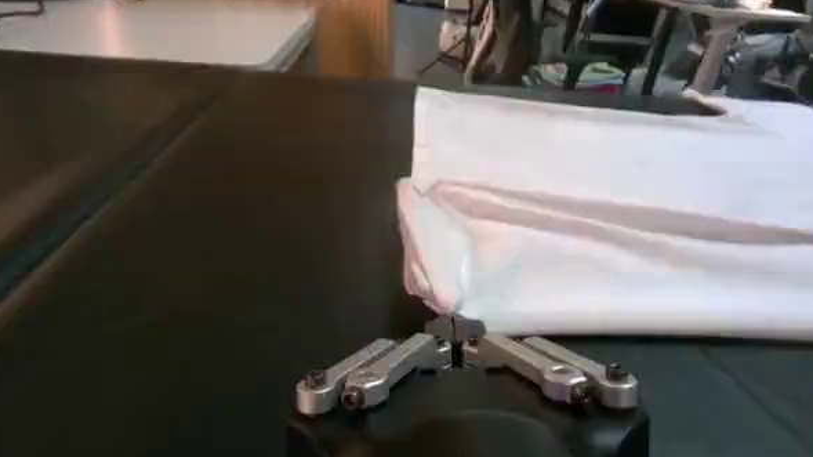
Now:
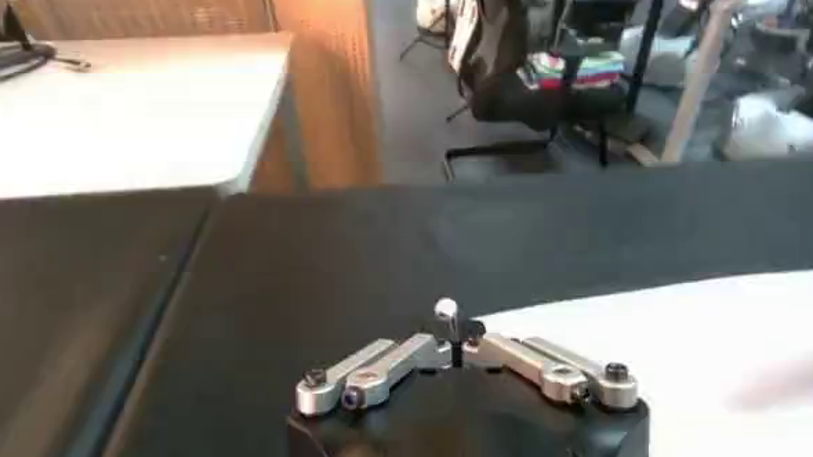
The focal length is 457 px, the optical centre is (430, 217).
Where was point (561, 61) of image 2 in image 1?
[564, 68]
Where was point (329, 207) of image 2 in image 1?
[338, 84]
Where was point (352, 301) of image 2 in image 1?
[348, 128]
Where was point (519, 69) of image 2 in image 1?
[525, 76]
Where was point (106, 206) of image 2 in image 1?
[154, 66]
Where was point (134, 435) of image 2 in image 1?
[168, 168]
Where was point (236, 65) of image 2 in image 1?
[271, 10]
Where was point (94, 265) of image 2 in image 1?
[142, 92]
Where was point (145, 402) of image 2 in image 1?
[178, 155]
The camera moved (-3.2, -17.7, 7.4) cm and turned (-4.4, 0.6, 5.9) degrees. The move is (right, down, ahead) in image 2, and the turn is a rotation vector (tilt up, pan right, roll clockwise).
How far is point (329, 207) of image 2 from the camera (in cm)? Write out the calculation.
Same point in image 1: (338, 84)
Lens distortion: small
Corrected for the turn = (338, 84) rotated by (4.4, -0.6, -5.9) degrees = (315, 56)
Disparity in y = 56 - 207 = -151 px
Pixels from centre = 56 - 217 = -161 px
Depth = (focal length * move down - pixels from centre * move ahead) / disparity = (457 * (-17.7) - (-161) * 7.4) / (-151) = (-8088.9 - (-1191.4)) / (-151) = -6897.5 / (-151) = 45.7 cm
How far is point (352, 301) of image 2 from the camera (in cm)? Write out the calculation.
Same point in image 1: (348, 128)
Lens distortion: small
Corrected for the turn = (348, 128) rotated by (4.4, -0.6, -5.9) degrees = (331, 100)
Disparity in y = 100 - 301 = -201 px
Pixels from centre = 100 - 217 = -117 px
Depth = (focal length * move down - pixels from centre * move ahead) / disparity = (457 * (-17.7) - (-117) * 7.4) / (-201) = (-8088.9 - (-865.8)) / (-201) = -7223.1 / (-201) = 35.9 cm
